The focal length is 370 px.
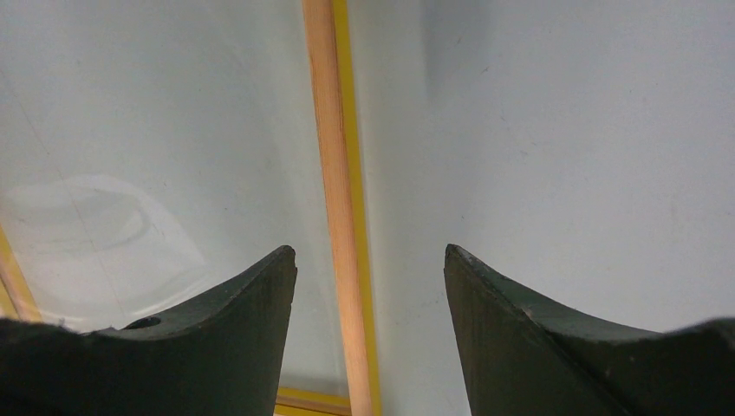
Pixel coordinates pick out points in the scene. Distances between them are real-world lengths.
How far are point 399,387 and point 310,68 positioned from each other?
0.697ft

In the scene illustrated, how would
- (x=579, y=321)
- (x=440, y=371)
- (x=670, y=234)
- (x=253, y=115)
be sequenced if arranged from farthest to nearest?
1. (x=440, y=371)
2. (x=253, y=115)
3. (x=670, y=234)
4. (x=579, y=321)

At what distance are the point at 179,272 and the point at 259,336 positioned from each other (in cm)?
20.4

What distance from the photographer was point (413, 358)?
9.63 inches

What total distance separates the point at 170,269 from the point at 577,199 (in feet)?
0.89

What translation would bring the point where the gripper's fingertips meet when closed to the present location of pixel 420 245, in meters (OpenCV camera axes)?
(0.029, 0.004, 0.066)

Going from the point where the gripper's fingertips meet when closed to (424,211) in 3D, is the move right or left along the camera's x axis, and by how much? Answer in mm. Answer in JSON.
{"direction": "right", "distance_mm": 30}

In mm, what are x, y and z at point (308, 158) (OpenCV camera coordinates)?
(-35, -30, 215)

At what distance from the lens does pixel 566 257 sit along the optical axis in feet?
0.64

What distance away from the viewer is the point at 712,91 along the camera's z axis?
0.512 ft

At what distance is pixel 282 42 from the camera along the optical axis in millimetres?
196

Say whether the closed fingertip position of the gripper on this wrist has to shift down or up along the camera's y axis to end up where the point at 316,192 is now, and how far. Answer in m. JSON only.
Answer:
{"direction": "up", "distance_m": 0.027}

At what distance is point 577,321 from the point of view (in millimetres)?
74

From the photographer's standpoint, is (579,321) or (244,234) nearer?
(579,321)

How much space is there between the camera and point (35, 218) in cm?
29.4

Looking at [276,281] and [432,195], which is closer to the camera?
[276,281]

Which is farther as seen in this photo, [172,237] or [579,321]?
[172,237]

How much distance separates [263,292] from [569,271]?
0.544ft

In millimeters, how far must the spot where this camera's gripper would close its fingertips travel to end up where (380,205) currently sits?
67

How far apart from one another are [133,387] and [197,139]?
203 mm

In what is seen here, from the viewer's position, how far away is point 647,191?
0.17 meters

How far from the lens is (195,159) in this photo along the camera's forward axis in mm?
235

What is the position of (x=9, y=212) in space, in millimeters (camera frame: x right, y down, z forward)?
(-292, 2, 299)

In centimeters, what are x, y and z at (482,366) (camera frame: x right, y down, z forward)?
(3.0, 4.2, 10.0)

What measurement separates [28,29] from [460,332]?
0.31m

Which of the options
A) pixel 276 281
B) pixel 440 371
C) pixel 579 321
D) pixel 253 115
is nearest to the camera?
pixel 579 321

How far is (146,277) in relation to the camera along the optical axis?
0.28m
